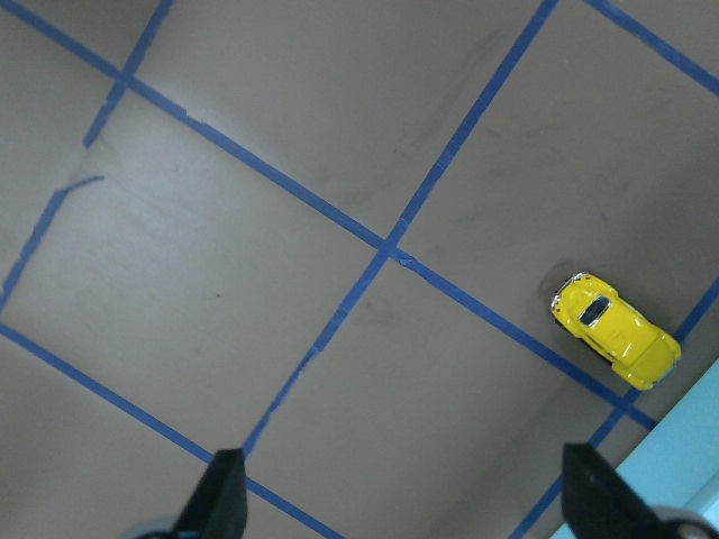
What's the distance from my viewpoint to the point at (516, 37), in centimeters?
Depth: 39.1 cm.
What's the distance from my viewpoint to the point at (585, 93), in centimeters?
Depth: 39.6 cm.
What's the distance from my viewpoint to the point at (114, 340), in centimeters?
Depth: 44.4 cm.
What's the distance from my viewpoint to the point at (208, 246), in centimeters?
Depth: 42.7 cm.
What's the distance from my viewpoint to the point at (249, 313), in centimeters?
Depth: 43.5 cm.
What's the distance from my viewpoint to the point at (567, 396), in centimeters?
Depth: 43.7 cm.
